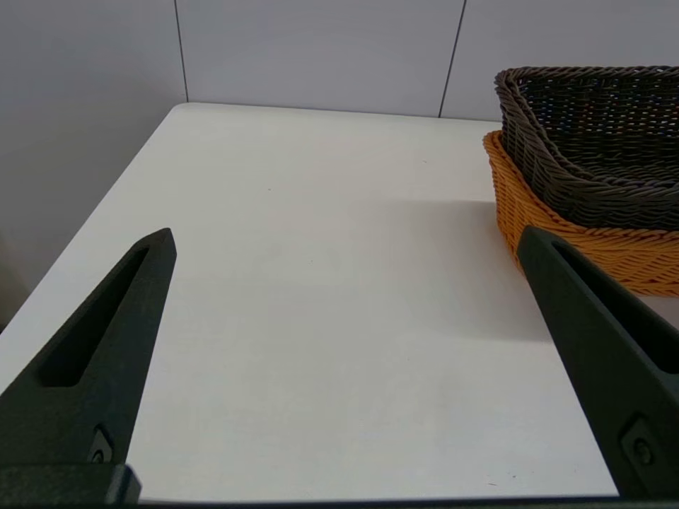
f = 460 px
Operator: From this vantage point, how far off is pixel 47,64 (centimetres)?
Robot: 66.3
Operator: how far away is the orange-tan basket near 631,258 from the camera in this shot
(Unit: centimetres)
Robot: 36.4
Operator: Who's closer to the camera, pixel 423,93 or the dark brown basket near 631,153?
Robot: dark brown basket near 631,153
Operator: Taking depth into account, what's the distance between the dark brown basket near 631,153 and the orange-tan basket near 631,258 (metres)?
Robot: 0.220
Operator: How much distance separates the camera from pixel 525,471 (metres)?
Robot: 0.290
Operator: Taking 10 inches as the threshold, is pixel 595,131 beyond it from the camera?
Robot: yes
